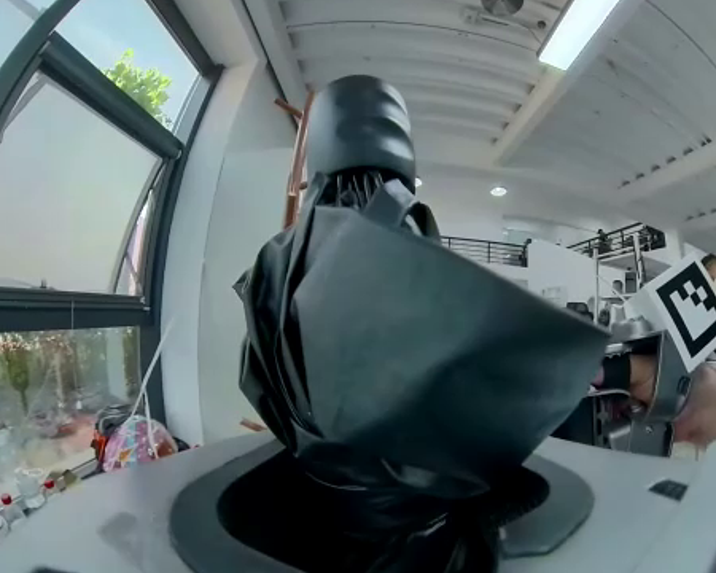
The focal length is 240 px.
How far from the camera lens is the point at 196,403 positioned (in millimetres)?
940

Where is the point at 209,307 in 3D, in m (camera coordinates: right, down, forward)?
(-0.661, 0.086, 0.985)

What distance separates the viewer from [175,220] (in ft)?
3.44

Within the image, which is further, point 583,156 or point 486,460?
point 583,156

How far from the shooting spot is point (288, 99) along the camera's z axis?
1.60m

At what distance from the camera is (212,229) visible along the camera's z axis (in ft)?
3.36

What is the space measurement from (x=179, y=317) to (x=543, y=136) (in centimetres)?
314.7

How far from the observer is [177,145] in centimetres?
101.4

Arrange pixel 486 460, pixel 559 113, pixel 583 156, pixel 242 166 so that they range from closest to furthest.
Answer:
pixel 486 460
pixel 242 166
pixel 559 113
pixel 583 156

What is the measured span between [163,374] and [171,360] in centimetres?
10.2

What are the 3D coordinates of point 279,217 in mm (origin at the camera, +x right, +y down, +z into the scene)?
(-334, -295, 995)

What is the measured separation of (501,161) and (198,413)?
3.13m

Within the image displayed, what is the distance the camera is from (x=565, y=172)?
209.8 cm

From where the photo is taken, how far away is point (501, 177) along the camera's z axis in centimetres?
223.4

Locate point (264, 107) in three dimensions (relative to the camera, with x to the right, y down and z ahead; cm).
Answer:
(-62.2, -117.7, 136.3)

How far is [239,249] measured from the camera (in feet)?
3.27

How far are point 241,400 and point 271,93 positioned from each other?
6.168ft

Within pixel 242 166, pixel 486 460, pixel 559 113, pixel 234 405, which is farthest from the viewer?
pixel 559 113

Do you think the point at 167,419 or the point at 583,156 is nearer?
the point at 167,419

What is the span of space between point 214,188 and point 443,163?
6.751 ft

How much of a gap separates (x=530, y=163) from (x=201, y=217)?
3012 millimetres

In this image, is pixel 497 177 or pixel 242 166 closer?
pixel 242 166

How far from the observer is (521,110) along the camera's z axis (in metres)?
1.52
